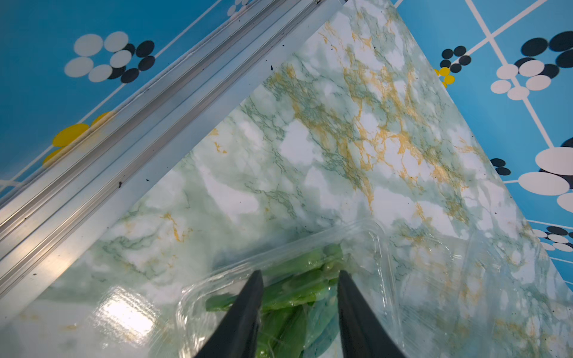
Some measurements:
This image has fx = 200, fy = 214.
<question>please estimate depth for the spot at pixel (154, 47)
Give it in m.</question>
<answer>About 0.184 meters.</answer>
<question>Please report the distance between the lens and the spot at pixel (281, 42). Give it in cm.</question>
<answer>About 23.5 centimeters.</answer>
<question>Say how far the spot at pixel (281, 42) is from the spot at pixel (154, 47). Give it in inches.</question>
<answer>About 5.1 inches.</answer>
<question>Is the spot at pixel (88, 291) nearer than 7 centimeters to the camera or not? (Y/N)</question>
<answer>N.</answer>
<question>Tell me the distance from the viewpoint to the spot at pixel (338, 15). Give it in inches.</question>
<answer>About 10.1 inches.</answer>
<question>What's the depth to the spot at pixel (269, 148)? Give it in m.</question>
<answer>About 0.215 meters.</answer>
